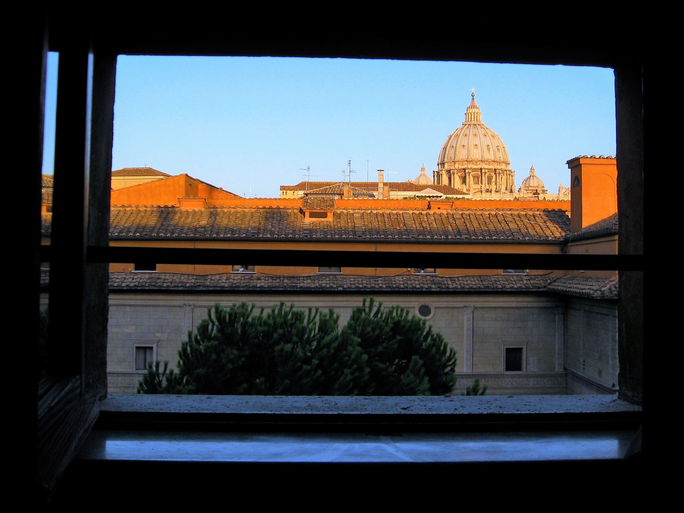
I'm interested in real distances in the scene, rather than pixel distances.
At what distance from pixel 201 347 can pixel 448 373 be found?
10.2 feet

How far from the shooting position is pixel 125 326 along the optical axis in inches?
517

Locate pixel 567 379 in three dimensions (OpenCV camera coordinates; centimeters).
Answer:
(489, 266, 1359)

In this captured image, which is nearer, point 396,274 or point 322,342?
point 322,342

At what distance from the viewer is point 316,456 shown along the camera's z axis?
1272 mm

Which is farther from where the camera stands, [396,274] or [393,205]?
[393,205]

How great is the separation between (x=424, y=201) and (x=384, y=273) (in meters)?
3.31

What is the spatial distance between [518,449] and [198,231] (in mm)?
13188

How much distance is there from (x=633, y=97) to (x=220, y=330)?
5.68 meters

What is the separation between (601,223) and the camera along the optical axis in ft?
40.9

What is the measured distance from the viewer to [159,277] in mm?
13547

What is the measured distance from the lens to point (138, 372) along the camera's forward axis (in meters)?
12.7

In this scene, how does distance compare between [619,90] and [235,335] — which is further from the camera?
[235,335]

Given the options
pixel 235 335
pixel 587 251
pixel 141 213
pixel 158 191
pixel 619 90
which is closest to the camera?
pixel 619 90

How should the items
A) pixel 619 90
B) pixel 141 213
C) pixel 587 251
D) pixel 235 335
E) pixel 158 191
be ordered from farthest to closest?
pixel 158 191 > pixel 141 213 > pixel 587 251 > pixel 235 335 > pixel 619 90

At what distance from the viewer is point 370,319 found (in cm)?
799

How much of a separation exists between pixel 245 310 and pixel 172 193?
1211 centimetres

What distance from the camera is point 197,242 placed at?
45.0 feet

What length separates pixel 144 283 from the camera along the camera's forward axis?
43.0 feet

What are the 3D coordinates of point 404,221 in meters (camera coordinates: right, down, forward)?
(1.51, -0.85, 15.07)

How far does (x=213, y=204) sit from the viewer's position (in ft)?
56.3

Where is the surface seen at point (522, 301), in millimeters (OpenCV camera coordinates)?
(4087, 1026, 14164)

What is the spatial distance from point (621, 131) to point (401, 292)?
1189 centimetres
